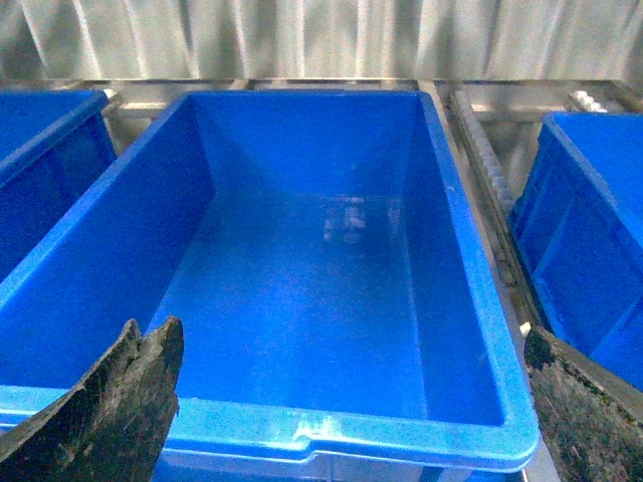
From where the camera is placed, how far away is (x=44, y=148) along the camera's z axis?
482mm

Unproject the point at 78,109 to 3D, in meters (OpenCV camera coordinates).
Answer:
(-0.336, -0.188, 0.548)

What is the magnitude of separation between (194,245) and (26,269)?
29.5 centimetres

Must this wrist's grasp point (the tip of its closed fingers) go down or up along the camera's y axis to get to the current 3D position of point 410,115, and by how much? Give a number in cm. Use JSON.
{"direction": "up", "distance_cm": 21.6}

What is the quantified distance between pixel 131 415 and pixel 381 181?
2.013 feet

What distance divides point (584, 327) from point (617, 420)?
1.337ft

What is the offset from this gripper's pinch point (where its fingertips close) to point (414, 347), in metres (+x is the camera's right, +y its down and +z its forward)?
(0.094, 0.090, 0.339)

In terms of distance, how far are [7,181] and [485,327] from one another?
48.4 cm

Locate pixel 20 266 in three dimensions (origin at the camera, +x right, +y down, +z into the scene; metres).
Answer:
(-0.230, 0.016, 0.302)

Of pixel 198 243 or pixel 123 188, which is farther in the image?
pixel 198 243

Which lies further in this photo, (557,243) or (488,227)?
(488,227)

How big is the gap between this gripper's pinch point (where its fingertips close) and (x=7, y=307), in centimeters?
28.9

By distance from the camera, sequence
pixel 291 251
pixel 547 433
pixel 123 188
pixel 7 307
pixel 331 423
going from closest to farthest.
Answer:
pixel 547 433 < pixel 331 423 < pixel 7 307 < pixel 123 188 < pixel 291 251

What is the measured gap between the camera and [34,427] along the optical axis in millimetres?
67

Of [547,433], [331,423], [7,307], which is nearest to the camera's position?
[547,433]

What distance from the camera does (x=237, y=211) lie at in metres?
0.660

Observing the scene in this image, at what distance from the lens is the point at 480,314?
0.866 ft

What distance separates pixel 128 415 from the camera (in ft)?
0.251

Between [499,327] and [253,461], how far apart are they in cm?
17.0

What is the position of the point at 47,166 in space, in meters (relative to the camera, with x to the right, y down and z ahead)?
(-0.353, -0.103, 0.511)

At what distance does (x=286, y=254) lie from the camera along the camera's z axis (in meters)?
0.574

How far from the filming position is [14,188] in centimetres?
45.4

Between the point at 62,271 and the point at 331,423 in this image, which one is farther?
the point at 62,271

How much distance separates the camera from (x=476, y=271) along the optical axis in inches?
11.58

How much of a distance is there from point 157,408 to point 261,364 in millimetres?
360

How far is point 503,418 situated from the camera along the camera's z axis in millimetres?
201

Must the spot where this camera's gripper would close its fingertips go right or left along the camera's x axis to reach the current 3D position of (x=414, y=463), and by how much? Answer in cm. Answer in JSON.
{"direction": "right", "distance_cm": 3.8}
